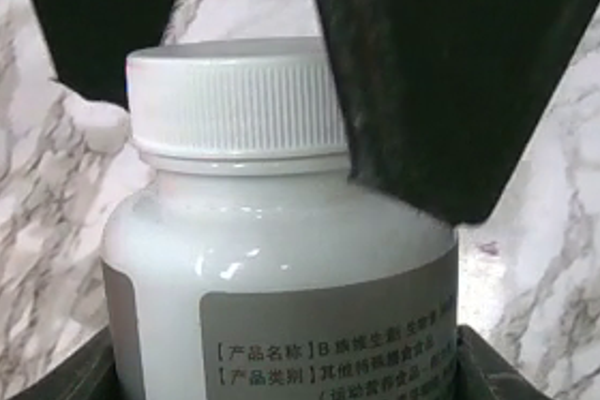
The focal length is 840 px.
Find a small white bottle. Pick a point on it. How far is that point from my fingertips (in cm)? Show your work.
Where the fingertips would meet: at (299, 344), depth ≈ 14.9 cm
Small white bottle: at (279, 298), depth ≈ 9.6 cm
Forward = object depth − fingertip depth = 9.6 − 14.9 = -5.3 cm
Right of the fingertips ≈ 0.0 cm
Down from the fingertips ≈ -1.2 cm
Distance = √(forward² + right² + down²) = √((-5.3)² + 0.0² + (-1.2)²) = 5.4 cm
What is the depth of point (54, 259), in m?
0.405
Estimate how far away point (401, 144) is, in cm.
7.5
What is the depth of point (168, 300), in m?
0.100
